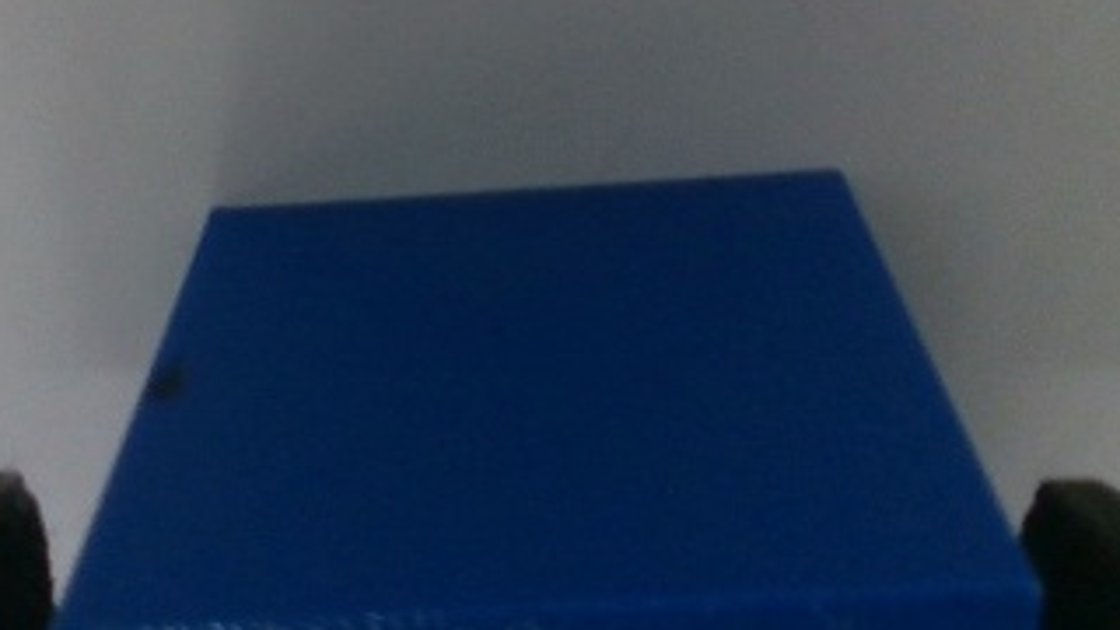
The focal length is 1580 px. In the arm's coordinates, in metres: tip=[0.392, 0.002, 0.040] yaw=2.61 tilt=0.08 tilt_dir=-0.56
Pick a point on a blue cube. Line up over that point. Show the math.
Blue cube: pixel (551, 537)
Spot straight below the gripper: (539, 433)
Offset right in the picture ~ 0.002 m
Offset up in the picture ~ 0.021 m (measured parallel to the ground, though from here the point appears below the landing spot)
Picture right, in the arm's axes = (cos(yaw), sin(yaw)) = (cos(2.61), sin(2.61)) = (-0.862, 0.507)
Picture up, in the arm's axes = (-sin(yaw), cos(yaw)) = (-0.507, -0.862)
Move = offset right * picture right + offset up * picture up = 0.002 * (-0.862, 0.507) + 0.021 * (-0.507, -0.862) = (-0.012, -0.017) m
New position = tip + move = (0.392, 0.002) + (-0.012, -0.017) = (0.380, -0.015) m
Length of the move = sqrt((-0.012)**2 + (-0.017)**2) = 0.021 m
Lined up already (within 0.02 m)? 0.021 >= 0.02, so no
